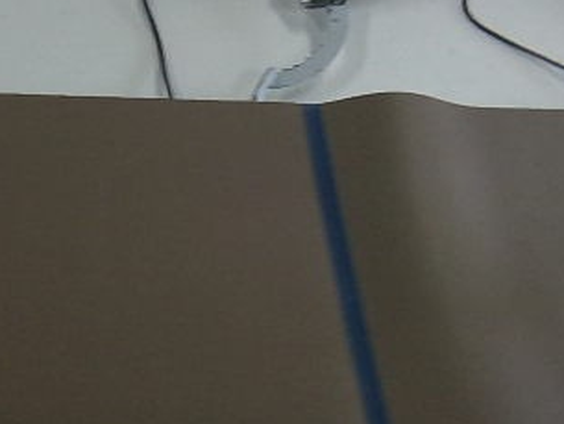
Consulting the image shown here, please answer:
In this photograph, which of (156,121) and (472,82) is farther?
(472,82)

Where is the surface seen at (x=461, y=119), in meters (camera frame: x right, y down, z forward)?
(0.098, -0.050, 0.475)

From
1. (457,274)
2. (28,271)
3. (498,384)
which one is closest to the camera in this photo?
(28,271)

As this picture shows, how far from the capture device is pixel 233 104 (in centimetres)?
44.1

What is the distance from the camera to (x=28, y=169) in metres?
0.389

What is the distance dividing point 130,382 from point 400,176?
0.178 meters

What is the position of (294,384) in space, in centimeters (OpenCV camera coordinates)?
(0.5, 7.3, 36.3)

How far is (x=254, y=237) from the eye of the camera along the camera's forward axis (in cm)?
39.9

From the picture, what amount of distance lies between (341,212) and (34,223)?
145mm

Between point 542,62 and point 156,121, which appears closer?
point 156,121

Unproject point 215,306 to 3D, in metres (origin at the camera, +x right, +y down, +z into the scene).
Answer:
(-0.029, 0.041, 0.374)

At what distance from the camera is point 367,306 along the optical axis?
393 mm

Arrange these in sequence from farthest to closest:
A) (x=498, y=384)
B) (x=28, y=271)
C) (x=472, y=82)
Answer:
(x=472, y=82) → (x=498, y=384) → (x=28, y=271)

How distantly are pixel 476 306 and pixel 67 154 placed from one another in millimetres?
204

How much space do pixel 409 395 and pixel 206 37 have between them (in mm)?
275

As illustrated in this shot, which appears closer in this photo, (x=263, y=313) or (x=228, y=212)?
(x=263, y=313)

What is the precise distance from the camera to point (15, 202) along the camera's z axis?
0.377 m

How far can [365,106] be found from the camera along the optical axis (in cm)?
46.2

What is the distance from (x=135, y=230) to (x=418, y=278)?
0.442ft

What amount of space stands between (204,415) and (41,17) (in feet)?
0.945

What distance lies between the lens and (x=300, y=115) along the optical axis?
0.448m

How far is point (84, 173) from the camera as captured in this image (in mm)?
395

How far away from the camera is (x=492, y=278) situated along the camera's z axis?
0.420 metres
